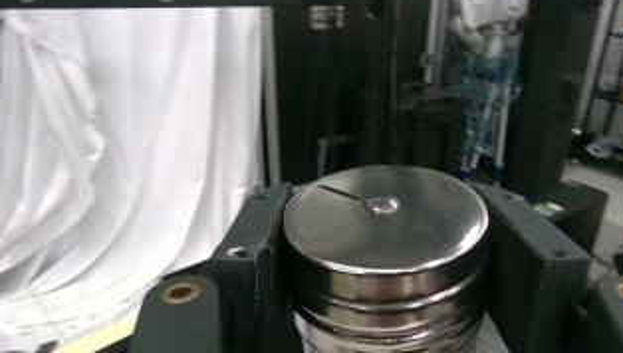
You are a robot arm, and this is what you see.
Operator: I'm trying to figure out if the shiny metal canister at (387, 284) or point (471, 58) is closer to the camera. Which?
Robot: shiny metal canister at (387, 284)
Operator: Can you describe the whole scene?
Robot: A shiny metal container with a round lid and ridged sides sits between two black gripper jaws in the foreground. Behind it, a white curtain hangs on the left, with dark panels or equipment in the middle. On the right there is a bundle of bluish material and some shelving in the background.
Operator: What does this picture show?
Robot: A robot gripper's dark jaws are on either side of a shiny, round metal canister with a lid.
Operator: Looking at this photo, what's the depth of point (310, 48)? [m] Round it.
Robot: 1.9
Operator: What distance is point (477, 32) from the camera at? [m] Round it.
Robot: 2.4
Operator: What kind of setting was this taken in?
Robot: It looks like an indoor workspace or lab with a white curtain and dark equipment.
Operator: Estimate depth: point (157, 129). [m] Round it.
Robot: 1.7
